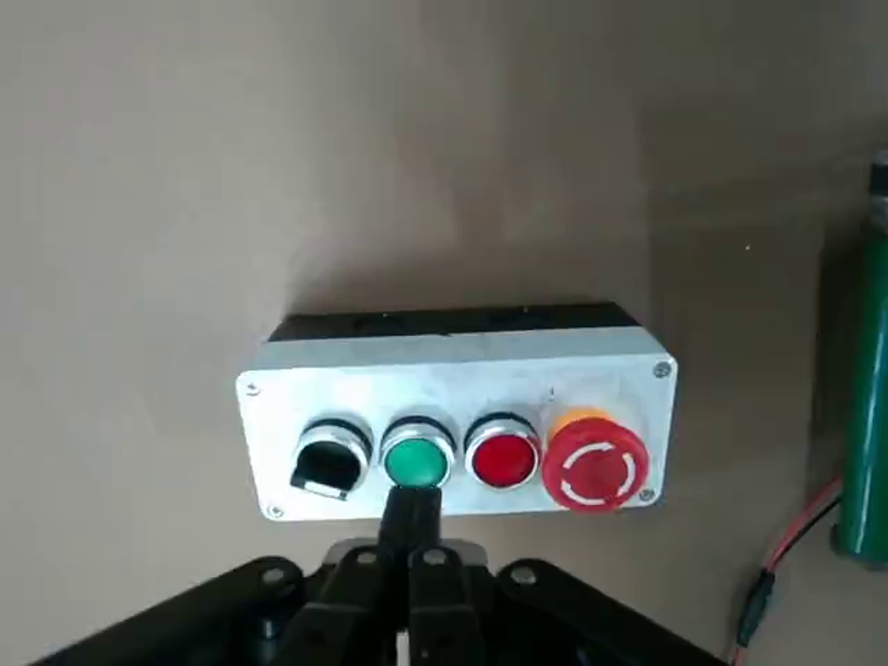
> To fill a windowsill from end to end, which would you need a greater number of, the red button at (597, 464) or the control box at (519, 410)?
The red button
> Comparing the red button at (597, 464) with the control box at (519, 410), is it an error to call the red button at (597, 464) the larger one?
Yes
